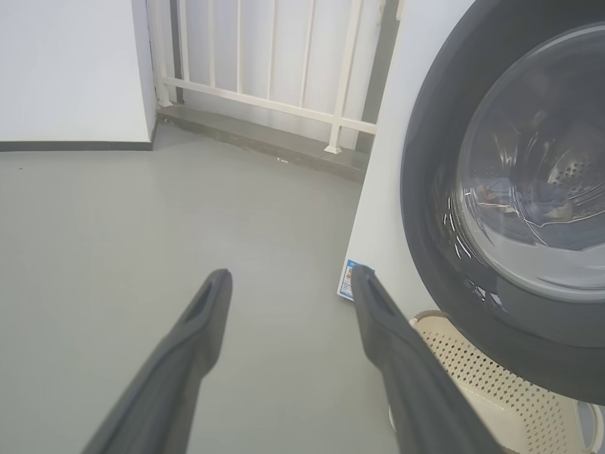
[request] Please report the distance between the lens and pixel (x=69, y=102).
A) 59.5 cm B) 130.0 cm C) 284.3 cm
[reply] B) 130.0 cm
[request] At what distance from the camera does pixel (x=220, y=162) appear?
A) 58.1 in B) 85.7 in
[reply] A) 58.1 in
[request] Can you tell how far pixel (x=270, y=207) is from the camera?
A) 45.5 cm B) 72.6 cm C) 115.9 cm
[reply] C) 115.9 cm
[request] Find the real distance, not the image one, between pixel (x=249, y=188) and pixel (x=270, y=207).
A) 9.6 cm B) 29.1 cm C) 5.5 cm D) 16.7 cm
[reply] D) 16.7 cm
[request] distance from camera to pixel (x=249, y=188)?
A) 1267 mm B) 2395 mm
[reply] A) 1267 mm
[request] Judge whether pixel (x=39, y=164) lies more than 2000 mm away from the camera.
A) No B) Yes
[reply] A) No
